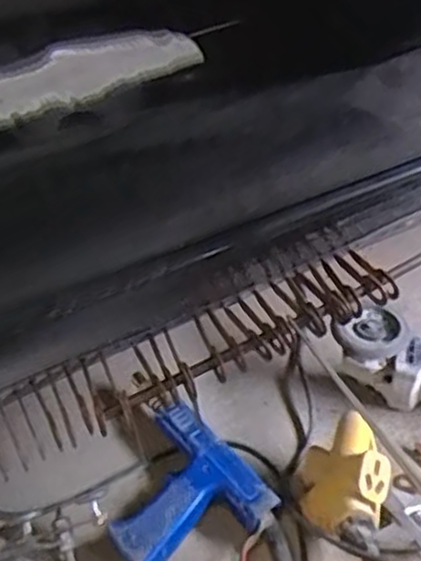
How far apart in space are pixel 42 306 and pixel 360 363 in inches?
20.00

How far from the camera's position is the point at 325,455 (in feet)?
2.46

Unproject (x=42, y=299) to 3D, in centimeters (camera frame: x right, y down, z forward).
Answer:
(-9.6, 1.0, 40.6)

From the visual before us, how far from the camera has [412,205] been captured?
552 millimetres

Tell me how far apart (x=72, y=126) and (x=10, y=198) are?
1.84 inches

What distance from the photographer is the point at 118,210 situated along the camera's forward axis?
0.39 metres

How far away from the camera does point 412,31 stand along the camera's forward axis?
415 millimetres

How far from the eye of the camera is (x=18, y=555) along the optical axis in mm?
729

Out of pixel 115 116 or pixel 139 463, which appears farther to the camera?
pixel 139 463

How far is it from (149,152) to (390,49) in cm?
16.5

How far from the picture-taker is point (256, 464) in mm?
811

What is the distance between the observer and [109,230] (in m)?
0.39

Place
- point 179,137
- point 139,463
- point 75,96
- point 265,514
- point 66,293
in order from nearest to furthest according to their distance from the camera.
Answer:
1. point 75,96
2. point 179,137
3. point 66,293
4. point 265,514
5. point 139,463

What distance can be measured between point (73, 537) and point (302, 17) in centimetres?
56.9

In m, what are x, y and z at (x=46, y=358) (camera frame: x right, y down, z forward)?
(-0.102, 0.047, 0.446)

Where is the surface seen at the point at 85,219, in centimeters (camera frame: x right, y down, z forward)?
(-6.7, -3.3, 37.8)

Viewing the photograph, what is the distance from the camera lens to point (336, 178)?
475 mm

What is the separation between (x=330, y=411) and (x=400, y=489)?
0.400ft

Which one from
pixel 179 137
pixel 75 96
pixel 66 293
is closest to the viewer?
pixel 75 96

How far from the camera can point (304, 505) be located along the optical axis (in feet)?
2.41

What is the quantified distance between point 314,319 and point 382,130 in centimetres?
13.9

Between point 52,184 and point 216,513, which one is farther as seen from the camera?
point 216,513
